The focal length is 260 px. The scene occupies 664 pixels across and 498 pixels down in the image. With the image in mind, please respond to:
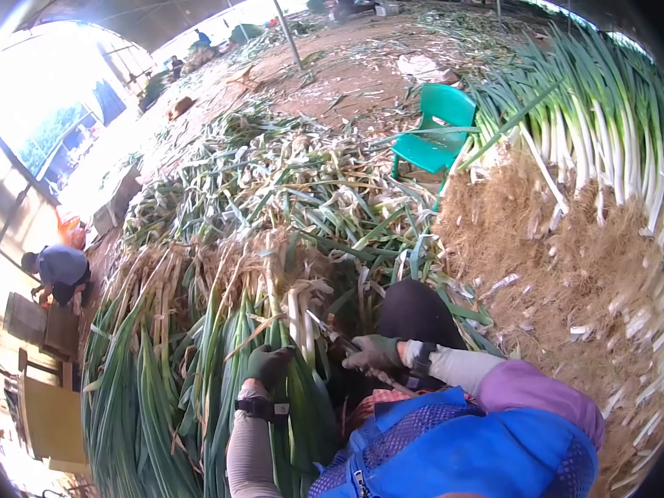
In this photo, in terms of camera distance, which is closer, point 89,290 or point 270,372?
point 270,372

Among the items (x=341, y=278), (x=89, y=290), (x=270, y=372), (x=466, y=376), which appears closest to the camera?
(x=466, y=376)

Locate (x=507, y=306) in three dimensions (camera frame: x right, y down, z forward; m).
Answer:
(0.605, 0.193, 0.710)

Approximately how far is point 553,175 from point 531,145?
110mm

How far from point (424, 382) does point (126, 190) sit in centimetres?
288.3

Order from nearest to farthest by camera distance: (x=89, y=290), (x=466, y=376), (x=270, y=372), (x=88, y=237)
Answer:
1. (x=466, y=376)
2. (x=270, y=372)
3. (x=89, y=290)
4. (x=88, y=237)

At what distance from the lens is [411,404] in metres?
0.334

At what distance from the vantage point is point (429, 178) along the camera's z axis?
1267mm

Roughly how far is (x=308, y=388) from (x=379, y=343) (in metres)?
0.186

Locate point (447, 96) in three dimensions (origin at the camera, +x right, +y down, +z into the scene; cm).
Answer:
(50.9, -67.2, 89.3)

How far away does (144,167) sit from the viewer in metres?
2.377

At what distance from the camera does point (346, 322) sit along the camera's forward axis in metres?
0.867

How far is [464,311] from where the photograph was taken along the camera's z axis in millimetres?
861

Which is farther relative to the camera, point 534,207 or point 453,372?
point 534,207

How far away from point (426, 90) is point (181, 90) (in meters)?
5.021

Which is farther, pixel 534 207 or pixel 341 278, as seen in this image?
pixel 341 278

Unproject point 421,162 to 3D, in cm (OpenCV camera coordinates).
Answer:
(38.0, -36.9, 99.7)

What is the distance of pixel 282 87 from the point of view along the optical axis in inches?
92.43

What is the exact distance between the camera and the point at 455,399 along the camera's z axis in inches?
12.88

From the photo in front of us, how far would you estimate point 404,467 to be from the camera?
185mm

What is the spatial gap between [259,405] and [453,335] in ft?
1.410

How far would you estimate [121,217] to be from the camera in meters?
1.807

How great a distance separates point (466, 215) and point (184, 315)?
108.9cm
